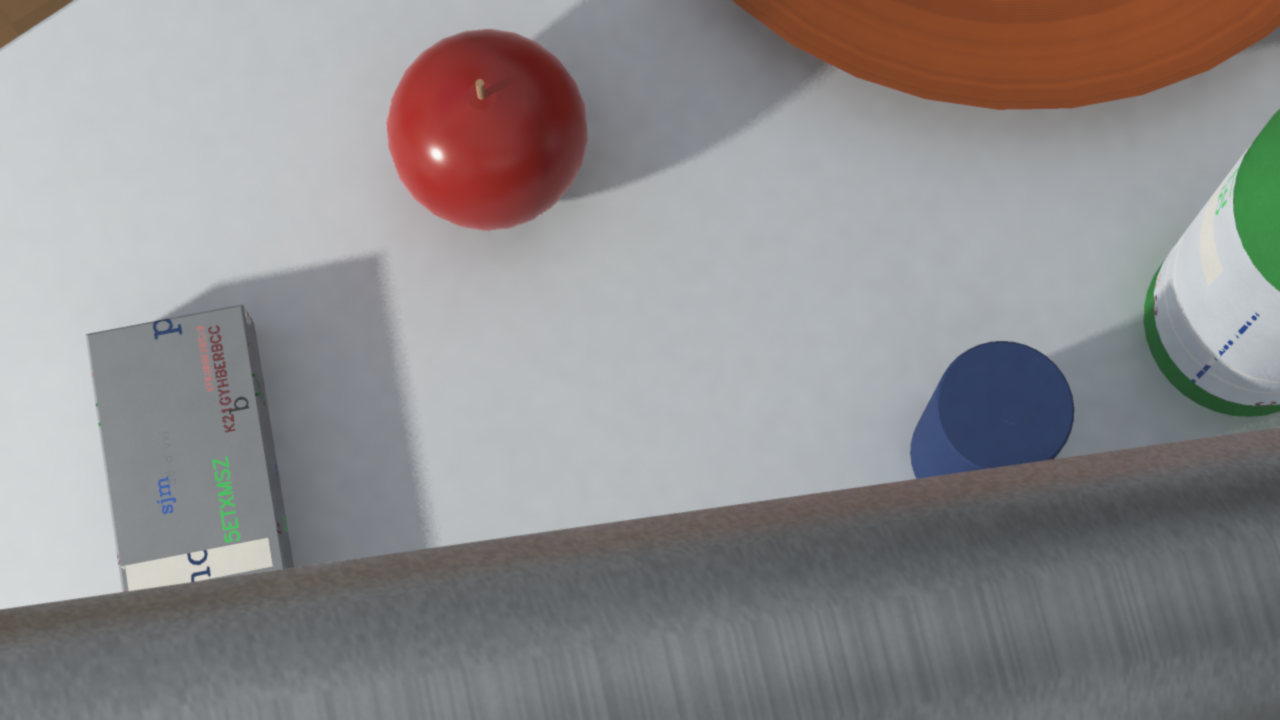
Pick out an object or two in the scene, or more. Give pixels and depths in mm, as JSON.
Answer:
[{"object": "box", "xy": [188, 449], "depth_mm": 691}]

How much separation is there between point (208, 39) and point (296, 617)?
1.469 ft

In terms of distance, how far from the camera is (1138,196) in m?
0.738

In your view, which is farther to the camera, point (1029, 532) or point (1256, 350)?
point (1256, 350)

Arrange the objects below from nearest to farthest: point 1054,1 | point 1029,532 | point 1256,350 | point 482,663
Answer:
point 482,663, point 1029,532, point 1256,350, point 1054,1

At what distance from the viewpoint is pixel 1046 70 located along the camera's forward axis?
730 millimetres

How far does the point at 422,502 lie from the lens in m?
0.710

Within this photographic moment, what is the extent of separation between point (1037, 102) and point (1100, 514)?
0.357 meters

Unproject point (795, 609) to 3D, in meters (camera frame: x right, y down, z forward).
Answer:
(0.025, 0.039, 0.357)

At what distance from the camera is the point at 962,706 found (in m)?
0.361

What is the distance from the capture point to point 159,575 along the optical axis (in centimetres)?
68.0

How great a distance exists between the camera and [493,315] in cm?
72.6

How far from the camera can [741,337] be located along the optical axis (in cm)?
72.5

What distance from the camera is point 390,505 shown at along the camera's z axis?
0.710 m

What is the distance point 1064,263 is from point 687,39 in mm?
144

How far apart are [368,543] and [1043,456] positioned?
21.1 centimetres

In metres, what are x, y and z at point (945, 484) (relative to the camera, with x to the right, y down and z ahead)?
(0.053, 0.022, 0.391)
